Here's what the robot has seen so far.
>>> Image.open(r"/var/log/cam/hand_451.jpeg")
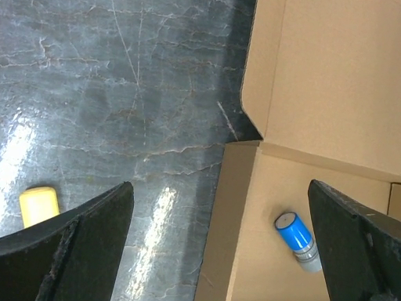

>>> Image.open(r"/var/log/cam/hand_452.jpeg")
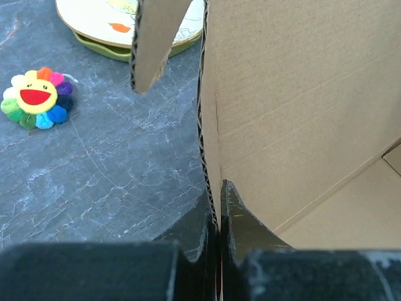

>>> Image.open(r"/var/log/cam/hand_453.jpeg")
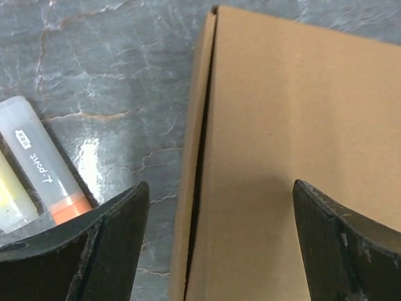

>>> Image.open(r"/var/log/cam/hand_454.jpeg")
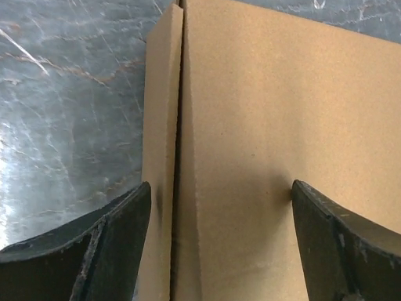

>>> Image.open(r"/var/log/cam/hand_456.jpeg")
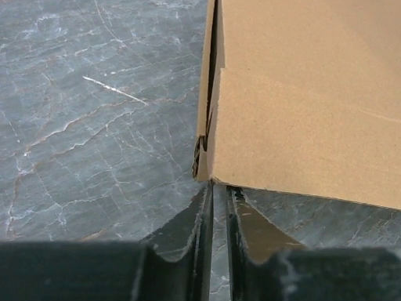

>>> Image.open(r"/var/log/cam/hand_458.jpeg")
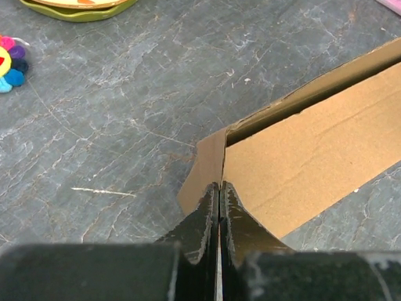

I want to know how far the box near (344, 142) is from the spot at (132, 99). approx. 27 cm
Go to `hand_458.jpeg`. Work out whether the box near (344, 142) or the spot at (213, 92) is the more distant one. the spot at (213, 92)
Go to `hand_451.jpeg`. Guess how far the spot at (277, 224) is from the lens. approx. 32 cm
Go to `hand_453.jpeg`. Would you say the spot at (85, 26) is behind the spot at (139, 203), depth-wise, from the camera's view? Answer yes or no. yes
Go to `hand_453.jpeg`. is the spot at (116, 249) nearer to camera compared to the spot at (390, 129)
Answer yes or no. yes
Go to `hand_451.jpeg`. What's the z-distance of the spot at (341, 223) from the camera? approx. 10 cm
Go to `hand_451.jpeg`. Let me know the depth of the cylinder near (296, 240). approx. 30 cm
